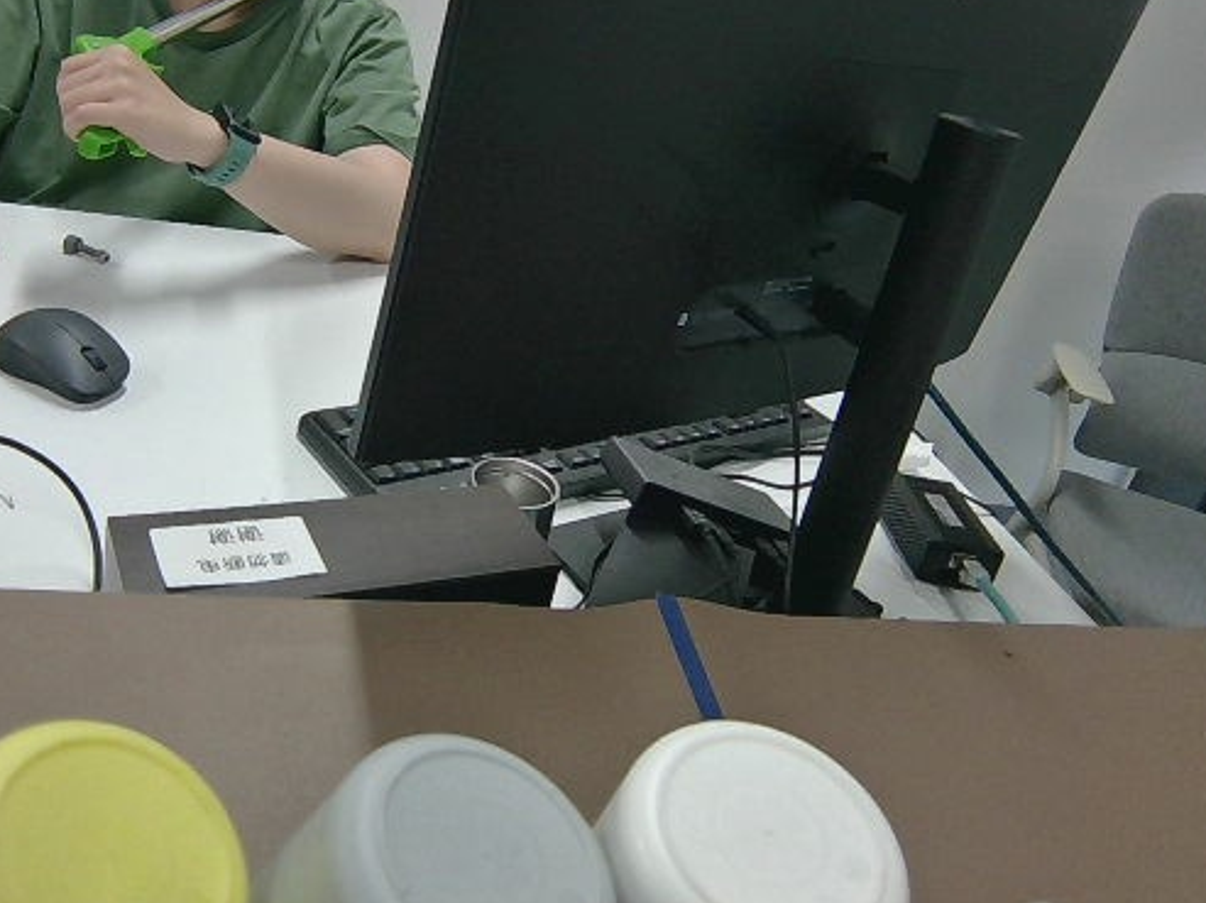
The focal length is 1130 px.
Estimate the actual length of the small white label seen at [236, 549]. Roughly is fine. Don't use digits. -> Seventy-eight millimetres.
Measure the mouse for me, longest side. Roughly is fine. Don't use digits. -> Ninety-five millimetres.
